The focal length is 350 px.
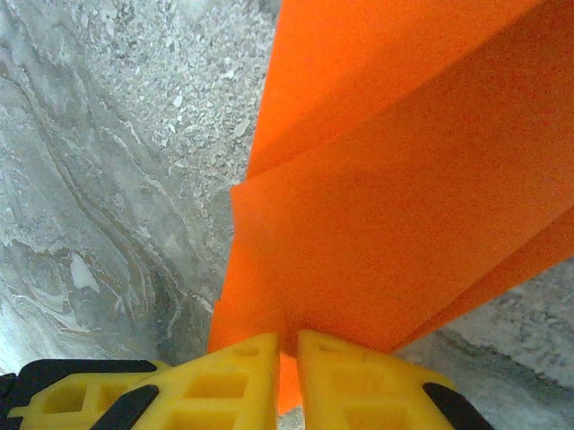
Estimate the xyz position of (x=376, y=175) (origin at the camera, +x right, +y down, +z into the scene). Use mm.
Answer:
(17, -8, 66)

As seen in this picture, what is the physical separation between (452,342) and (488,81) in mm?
51

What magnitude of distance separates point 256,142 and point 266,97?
0.01 m

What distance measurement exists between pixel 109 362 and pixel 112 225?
48 mm

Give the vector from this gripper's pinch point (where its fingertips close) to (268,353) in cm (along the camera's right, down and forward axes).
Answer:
(-0.5, -0.5, -1.7)

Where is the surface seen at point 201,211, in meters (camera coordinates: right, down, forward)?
(-0.025, -0.001, 0.102)

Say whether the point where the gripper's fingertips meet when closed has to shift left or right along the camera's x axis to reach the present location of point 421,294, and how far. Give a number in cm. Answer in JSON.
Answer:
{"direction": "right", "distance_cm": 2.5}

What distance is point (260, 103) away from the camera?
82 mm

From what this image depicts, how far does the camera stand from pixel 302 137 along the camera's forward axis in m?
0.07

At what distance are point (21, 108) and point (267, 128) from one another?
12.6 cm

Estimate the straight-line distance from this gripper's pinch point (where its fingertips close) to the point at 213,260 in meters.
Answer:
0.03

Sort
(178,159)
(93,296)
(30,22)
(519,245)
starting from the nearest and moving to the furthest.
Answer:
(519,245) → (178,159) → (30,22) → (93,296)

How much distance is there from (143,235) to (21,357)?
0.646ft

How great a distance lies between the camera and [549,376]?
0.06 m

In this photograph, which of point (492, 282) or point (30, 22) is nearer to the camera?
point (492, 282)

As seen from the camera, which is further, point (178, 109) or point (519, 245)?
point (178, 109)

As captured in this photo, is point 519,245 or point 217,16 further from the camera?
point 217,16

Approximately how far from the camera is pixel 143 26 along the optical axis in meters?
0.10

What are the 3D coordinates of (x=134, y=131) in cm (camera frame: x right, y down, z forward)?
(-4.8, -2.6, 10.9)

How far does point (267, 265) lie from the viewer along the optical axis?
0.09 metres

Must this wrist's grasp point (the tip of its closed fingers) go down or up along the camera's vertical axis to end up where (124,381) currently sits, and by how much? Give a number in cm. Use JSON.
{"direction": "down", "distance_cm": 1.7}

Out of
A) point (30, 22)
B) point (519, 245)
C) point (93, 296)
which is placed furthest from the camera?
point (93, 296)

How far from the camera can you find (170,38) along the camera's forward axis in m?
0.09

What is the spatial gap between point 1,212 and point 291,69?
19.4 centimetres

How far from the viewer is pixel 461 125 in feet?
0.19

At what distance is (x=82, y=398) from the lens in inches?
4.17

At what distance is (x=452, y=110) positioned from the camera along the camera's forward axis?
57mm
